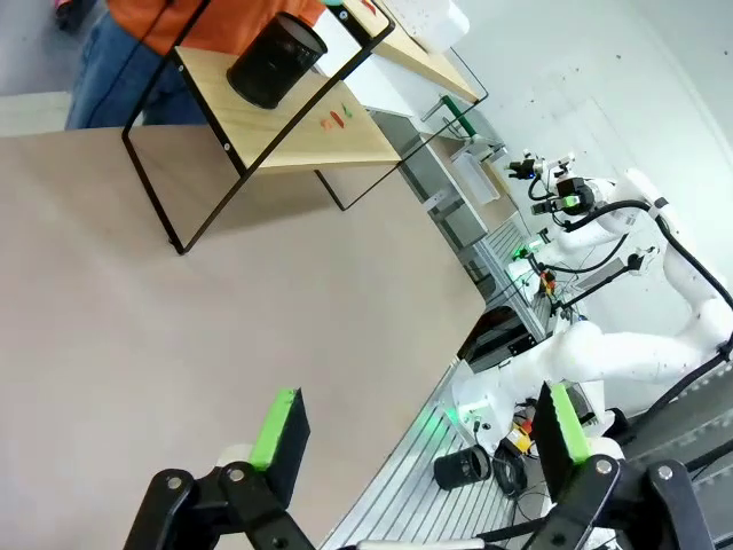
The camera is separated from the point at (41,95) by 117.1 cm.
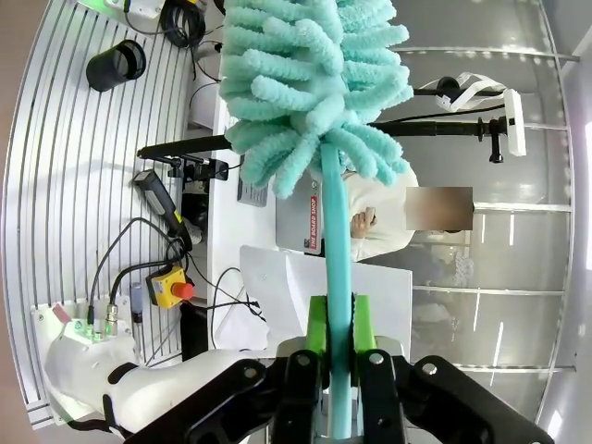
The camera is separated from the point at (117,129) by 62.5 cm.
